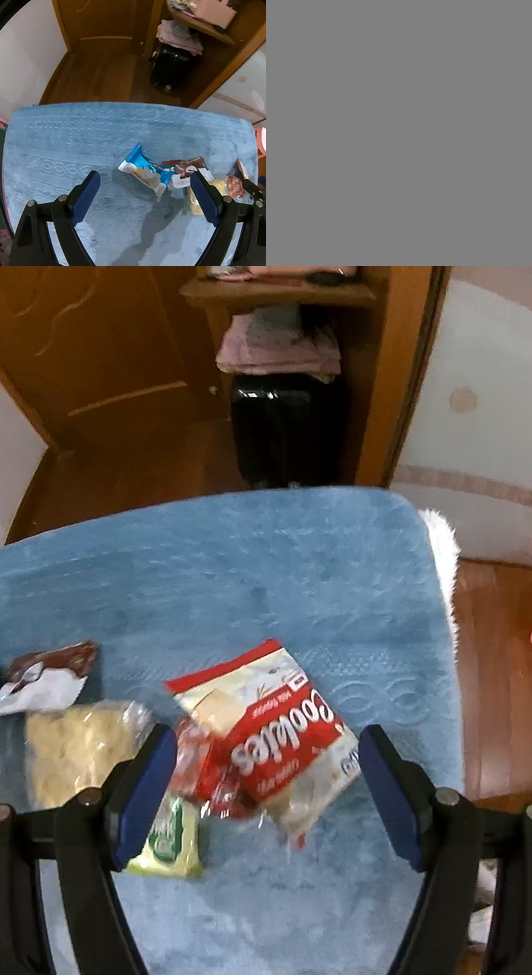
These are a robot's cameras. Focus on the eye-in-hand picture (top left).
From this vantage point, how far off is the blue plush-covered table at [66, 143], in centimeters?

19.7 centimeters

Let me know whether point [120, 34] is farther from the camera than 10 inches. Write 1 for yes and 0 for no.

1

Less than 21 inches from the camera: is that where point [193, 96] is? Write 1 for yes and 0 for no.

0

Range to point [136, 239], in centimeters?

15.8 centimeters

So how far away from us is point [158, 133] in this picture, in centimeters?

20.8 centimeters

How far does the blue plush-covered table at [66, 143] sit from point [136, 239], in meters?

0.206 meters

